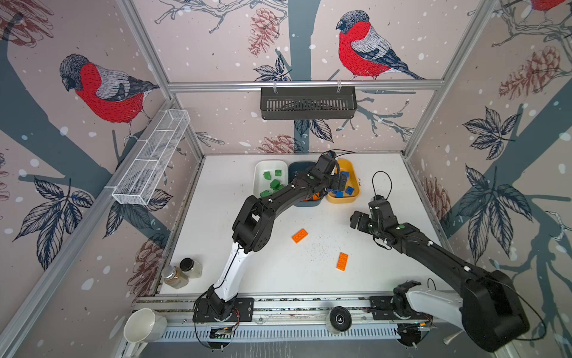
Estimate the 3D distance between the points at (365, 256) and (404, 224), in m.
0.284
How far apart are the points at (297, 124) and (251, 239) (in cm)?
73.5
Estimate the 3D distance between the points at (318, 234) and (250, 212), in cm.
45.3
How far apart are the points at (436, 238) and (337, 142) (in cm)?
65.4
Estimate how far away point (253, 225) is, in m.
0.583
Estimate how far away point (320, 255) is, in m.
0.869
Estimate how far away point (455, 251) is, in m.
0.923
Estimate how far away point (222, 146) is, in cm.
123.4
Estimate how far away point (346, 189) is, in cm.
104.2
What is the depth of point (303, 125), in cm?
114.8
